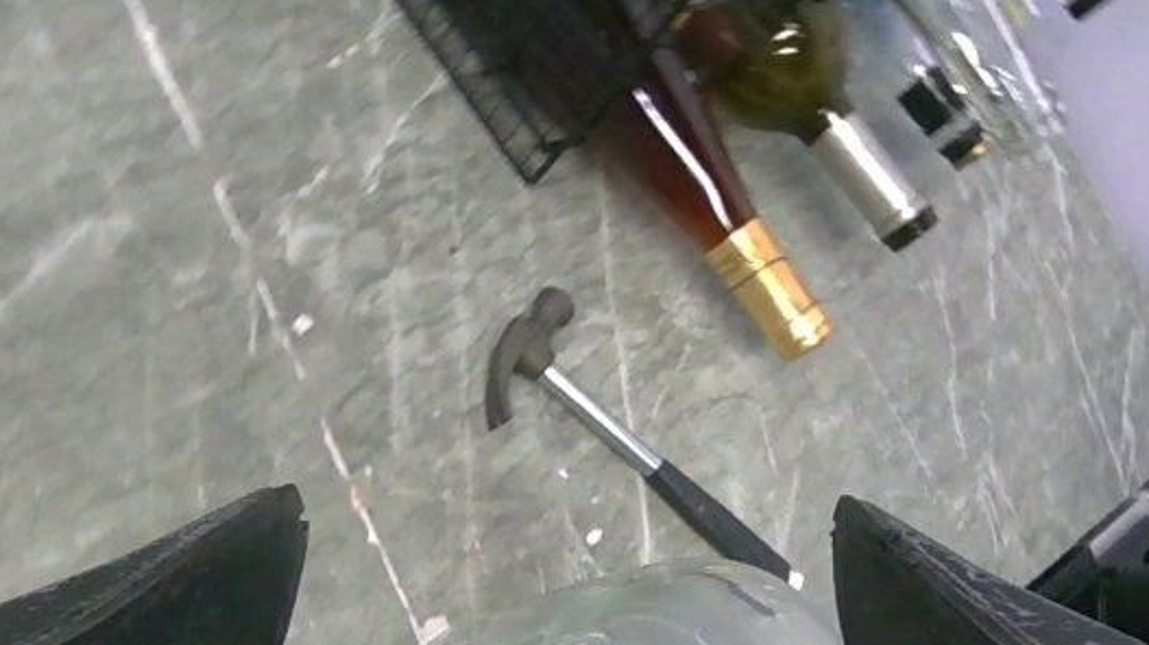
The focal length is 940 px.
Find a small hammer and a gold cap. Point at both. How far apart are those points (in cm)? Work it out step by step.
Small hammer: at (526, 345), depth: about 38.3 cm
Gold cap: at (751, 262), depth: about 41.2 cm
Gap across the image: about 10.3 cm
Depth gap = 41.2 - 38.3 = 2.9 cm
Straight-line distance = sqrt(gap across the image^2 + depth gap^2) = sqrt(10.3^2 + 2.9^2) = 10.7 cm
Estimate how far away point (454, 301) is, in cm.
39.0
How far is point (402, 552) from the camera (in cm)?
34.7
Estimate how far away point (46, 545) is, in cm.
29.2
